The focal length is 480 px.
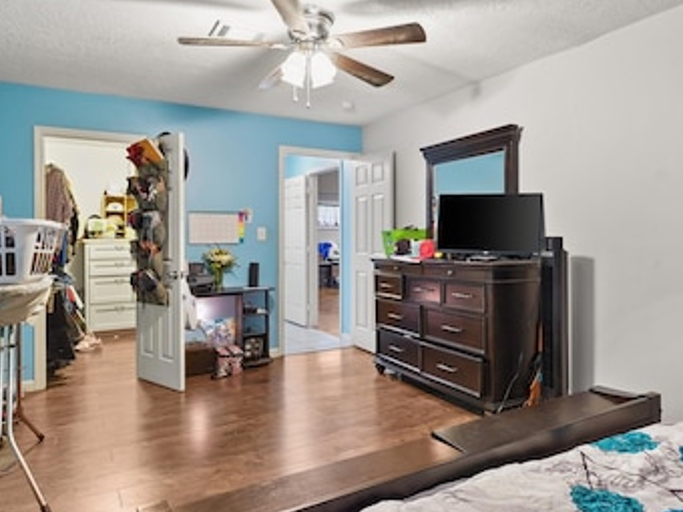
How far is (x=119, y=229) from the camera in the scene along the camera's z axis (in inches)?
264

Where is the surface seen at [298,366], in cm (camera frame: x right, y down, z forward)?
(-37, 104, 463)

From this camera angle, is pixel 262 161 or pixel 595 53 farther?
pixel 262 161

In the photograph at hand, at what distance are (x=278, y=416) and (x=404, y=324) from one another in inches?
50.0

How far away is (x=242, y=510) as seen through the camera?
0.99 m

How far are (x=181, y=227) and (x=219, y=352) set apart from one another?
4.00ft

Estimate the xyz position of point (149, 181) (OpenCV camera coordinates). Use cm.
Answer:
(-156, -63, 419)

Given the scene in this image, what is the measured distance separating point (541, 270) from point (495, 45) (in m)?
1.54

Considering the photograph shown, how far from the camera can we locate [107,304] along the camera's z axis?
21.0 ft

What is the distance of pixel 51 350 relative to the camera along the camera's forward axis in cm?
449

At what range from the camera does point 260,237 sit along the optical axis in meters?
5.05

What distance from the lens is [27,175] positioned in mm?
4176

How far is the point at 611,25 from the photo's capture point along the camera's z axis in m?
2.75

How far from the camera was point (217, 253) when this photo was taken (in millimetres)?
4656

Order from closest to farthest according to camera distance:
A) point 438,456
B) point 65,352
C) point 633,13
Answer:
point 438,456 < point 633,13 < point 65,352

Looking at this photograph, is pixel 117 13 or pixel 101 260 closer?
pixel 117 13

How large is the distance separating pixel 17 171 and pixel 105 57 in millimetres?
1352

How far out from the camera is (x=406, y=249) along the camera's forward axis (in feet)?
14.2

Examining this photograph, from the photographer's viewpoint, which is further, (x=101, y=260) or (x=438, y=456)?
(x=101, y=260)

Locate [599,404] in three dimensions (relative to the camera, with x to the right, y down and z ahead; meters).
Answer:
(0.88, 0.50, 1.56)

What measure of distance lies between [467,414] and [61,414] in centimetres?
278

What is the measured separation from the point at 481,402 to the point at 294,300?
396 centimetres

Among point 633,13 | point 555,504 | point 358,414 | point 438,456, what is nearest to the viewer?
point 555,504
